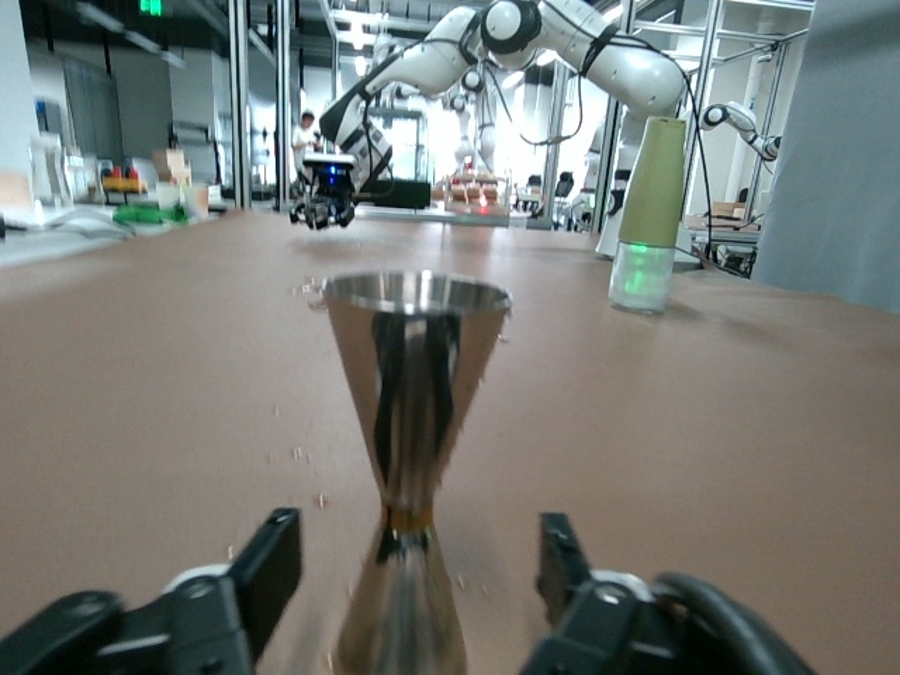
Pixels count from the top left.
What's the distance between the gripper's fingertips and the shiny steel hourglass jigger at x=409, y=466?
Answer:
My estimate: 46 mm.
